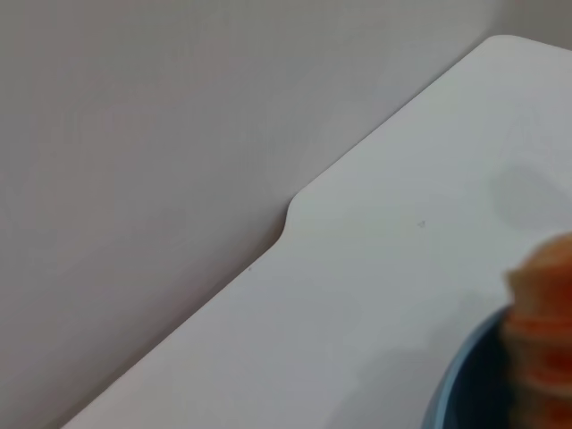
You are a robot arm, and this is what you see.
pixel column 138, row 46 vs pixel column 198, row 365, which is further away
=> pixel column 198, row 365
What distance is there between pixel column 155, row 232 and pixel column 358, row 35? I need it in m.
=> 0.222
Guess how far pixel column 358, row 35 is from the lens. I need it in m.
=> 0.426
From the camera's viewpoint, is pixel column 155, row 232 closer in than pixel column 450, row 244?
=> Yes.
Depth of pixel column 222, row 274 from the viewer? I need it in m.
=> 0.425
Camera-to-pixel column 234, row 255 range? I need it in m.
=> 0.425
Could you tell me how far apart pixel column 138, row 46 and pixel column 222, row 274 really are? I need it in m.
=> 0.202
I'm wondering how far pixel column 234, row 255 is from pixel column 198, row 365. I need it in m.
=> 0.101
